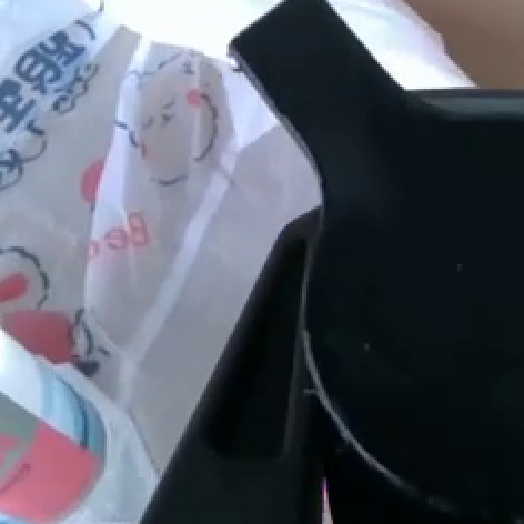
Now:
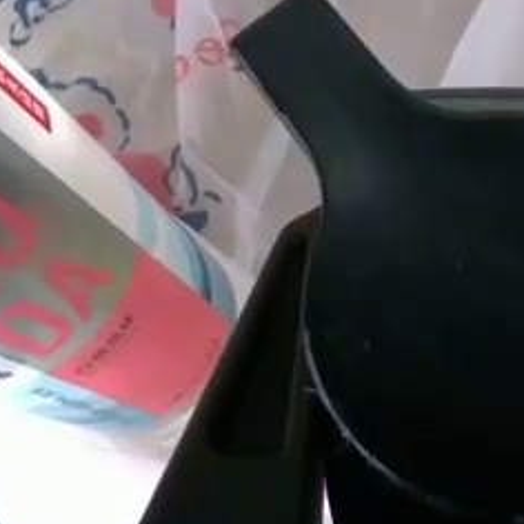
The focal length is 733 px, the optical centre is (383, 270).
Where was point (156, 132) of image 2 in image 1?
[68, 294]
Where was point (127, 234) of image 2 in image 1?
[33, 413]
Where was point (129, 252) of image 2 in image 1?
[33, 423]
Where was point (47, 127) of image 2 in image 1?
out of view
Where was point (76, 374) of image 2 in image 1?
out of view
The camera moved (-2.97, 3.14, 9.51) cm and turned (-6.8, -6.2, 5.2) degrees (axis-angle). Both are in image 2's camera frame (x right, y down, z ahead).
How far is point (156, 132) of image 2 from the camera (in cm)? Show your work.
Match in image 1: (68, 294)
Lens distortion: small
Without the rotation = (68, 294) rotated by (6.8, 6.2, -5.2) degrees = (157, 232)
Shift in y = 232 - 132 = 100 px
Pixels from centre = 232 - 270 = -38 px
Depth = (focal length * move down - pixels from centre * move ahead) / shift = (733 * 3.14 - (-38) * 9.51) / 100 = (2301.62 - (-361.38)) / 100 = 2663 / 100 = 26.6 cm
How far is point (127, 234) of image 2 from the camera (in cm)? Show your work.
Match in image 1: (33, 413)
Lens distortion: small
Without the rotation = (33, 413) rotated by (6.8, 6.2, -5.2) degrees = (141, 346)
Shift in y = 346 - 234 = 112 px
Pixels from centre = 346 - 270 = 76 px
Depth = (focal length * move down - pixels from centre * move ahead) / shift = (733 * 3.14 - 76 * 9.51) / 112 = (2301.62 - 722.76) / 112 = 1578.86 / 112 = 14.1 cm
